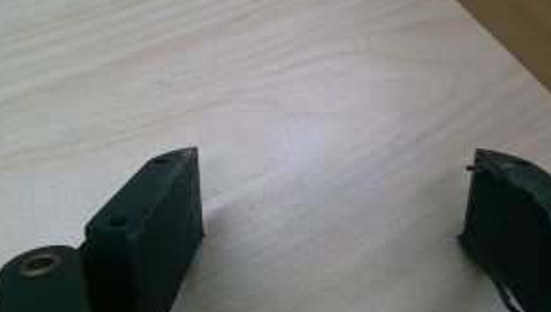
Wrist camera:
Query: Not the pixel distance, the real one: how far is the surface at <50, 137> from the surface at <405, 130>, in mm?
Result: Roughly 103 mm.
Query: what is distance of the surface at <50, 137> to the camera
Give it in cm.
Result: I'd say 12.4 cm.
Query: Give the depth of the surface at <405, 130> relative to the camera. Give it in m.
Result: Depth: 0.118 m.
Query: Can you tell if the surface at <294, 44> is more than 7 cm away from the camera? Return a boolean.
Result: True
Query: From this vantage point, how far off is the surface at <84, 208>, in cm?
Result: 11.2 cm, roughly.
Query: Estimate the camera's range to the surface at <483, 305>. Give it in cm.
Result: Roughly 9.3 cm.
